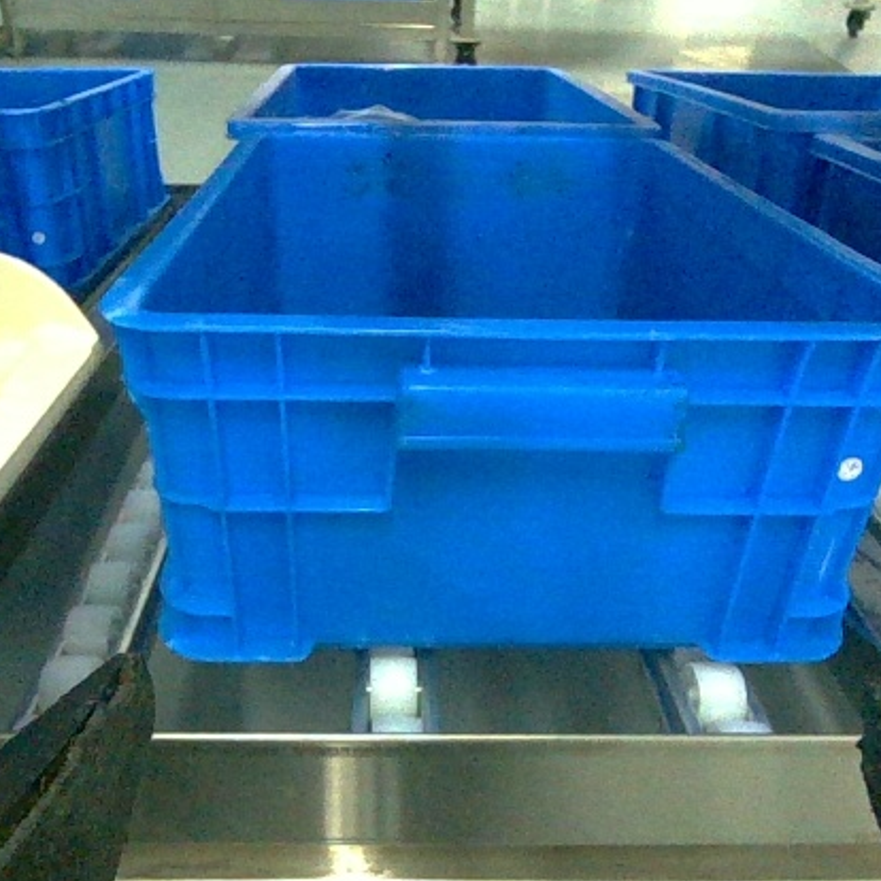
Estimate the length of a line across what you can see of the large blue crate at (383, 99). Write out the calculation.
Real span ≈ 35.9 cm
Edges: (249, 101), (609, 97)
Apparent span = √((609 − 249)² + (101 − 97)²) = 360 px
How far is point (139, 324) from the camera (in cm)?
30.4
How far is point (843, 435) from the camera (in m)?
0.331
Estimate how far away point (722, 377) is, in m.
0.315
